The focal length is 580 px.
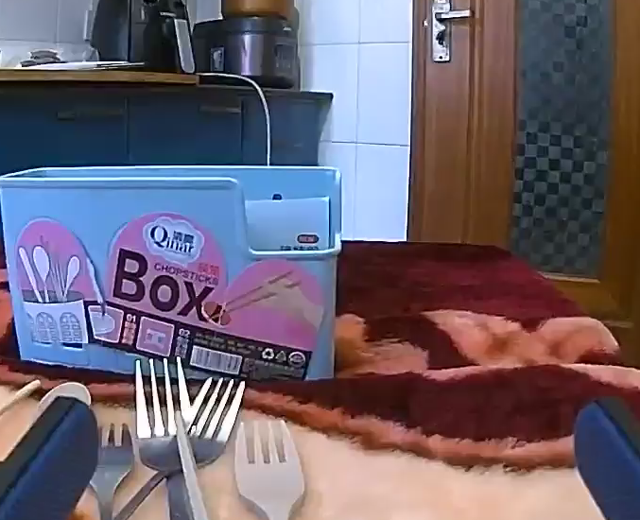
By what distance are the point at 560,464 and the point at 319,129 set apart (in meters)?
1.60

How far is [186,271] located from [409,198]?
4.448ft

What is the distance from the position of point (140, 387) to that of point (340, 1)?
160.2 centimetres

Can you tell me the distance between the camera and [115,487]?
7.71 inches

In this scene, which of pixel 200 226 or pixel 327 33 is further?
pixel 327 33

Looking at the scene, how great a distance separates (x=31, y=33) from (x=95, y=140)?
0.60 m

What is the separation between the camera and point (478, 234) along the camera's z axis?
151.0 cm

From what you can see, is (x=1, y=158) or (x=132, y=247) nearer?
(x=132, y=247)

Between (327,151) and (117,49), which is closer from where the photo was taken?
(117,49)

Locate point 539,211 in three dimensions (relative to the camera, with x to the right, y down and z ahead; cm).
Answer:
(57.4, -12.4, 144.2)

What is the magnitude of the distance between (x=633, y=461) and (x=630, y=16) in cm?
150.5

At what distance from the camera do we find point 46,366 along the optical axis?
29.6cm

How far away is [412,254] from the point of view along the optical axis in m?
0.56

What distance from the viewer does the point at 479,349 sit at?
35.2 centimetres

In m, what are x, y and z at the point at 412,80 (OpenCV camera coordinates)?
(0.253, -0.489, 1.523)

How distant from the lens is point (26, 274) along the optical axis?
11.56 inches

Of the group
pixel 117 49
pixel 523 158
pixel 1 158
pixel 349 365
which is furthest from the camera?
pixel 523 158

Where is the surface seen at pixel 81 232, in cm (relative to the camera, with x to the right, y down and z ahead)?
(-12.3, -1.4, 28.3)

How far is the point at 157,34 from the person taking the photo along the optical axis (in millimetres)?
1303

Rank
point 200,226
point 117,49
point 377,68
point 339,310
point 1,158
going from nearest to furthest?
point 200,226 → point 339,310 → point 1,158 → point 117,49 → point 377,68

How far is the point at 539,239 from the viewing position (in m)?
1.46

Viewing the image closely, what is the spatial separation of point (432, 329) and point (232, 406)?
162mm

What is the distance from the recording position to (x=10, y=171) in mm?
840
